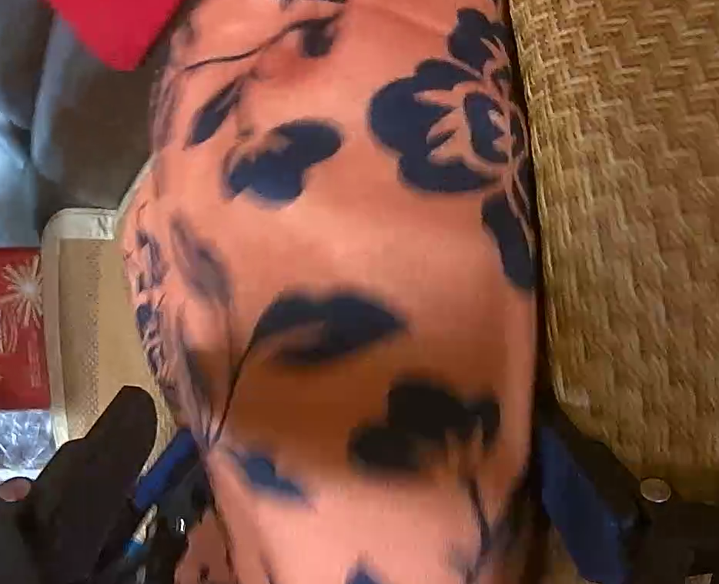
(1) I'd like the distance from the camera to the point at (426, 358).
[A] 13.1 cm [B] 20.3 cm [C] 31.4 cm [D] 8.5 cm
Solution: D
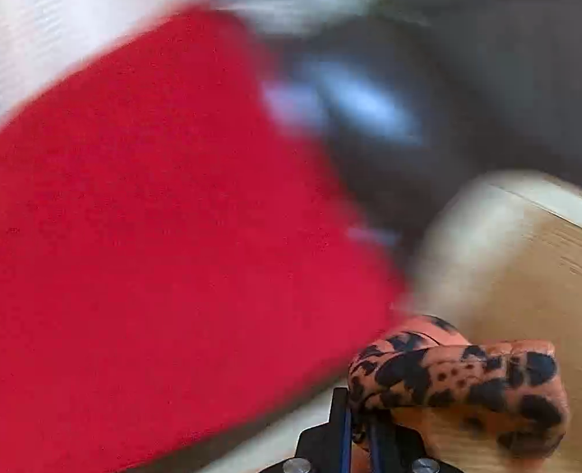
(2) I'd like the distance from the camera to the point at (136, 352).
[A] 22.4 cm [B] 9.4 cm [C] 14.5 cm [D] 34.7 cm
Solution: D
